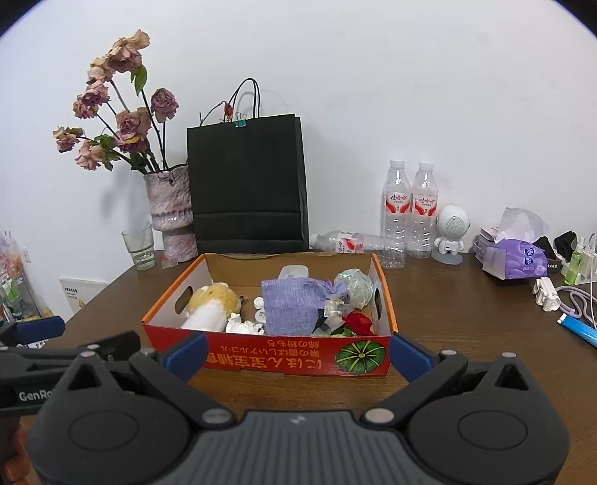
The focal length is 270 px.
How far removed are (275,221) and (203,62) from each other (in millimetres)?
470

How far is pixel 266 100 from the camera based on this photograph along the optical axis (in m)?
0.569

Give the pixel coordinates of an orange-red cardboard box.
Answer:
(269, 360)

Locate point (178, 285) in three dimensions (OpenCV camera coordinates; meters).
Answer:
(-0.199, 0.027, 0.434)

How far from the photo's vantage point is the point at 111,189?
2.445 ft

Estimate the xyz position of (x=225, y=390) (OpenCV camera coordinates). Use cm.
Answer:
(-9.1, 15.2, 32.1)

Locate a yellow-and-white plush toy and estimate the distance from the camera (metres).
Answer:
[213,306], 0.375 metres

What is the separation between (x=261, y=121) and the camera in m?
0.499

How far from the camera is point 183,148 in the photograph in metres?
0.650

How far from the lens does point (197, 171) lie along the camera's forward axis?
1.835 ft

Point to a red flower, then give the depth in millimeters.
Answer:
(358,323), 358 millimeters

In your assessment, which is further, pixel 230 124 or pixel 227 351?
pixel 230 124

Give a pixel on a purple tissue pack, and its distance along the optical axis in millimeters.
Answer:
[517, 257], 440 millimeters

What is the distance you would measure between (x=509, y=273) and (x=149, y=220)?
37.87 inches

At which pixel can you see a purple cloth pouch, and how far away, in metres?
[289,306], 0.368 metres

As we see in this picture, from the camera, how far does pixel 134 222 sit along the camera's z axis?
0.786 m

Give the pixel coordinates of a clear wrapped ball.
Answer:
[353, 284]

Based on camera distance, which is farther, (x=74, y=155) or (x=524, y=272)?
(x=74, y=155)

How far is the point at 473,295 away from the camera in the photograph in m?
0.468

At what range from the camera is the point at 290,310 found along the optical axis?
0.368 m

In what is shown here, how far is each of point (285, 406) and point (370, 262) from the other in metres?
0.298

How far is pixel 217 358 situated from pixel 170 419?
1.017ft

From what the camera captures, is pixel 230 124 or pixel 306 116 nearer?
pixel 230 124
